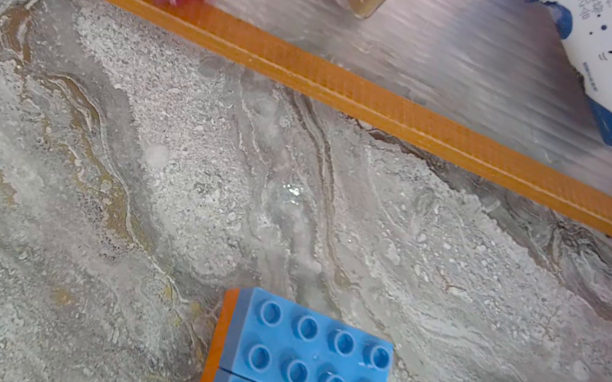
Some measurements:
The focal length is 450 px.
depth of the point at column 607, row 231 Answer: ~30.0 centimetres.
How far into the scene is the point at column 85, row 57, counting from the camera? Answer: ~20.2 centimetres.
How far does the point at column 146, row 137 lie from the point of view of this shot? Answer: ~20.8 centimetres.
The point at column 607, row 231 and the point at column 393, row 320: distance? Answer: ~13.5 centimetres.
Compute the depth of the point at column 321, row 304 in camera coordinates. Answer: ~23.2 centimetres.
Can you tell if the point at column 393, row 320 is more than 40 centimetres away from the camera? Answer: Nope.
